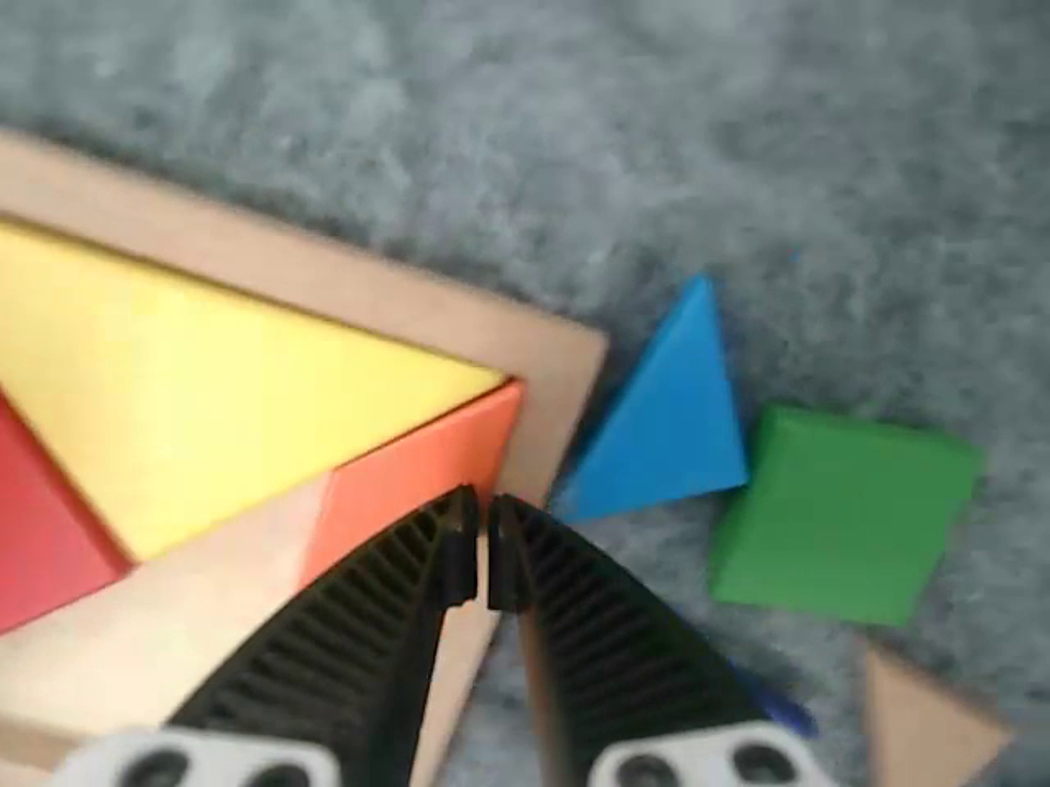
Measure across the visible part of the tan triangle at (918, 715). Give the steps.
Real size ≈ 2.2 cm
Edge pixels: (865, 715), (988, 715)
Apparent size = 988 − 865 = 123 px
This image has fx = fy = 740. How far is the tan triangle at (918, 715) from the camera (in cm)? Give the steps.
Distance = focal length × real size / apparent size = 740 × 2.2 / 123 = 13.2 cm
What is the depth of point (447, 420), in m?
0.12
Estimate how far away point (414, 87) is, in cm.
10.9
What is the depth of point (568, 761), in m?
0.08
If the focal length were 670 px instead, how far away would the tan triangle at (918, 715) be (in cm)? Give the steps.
Distance = focal length × real size / apparent size = 670 × 2.2 / 123 = 12.0 cm
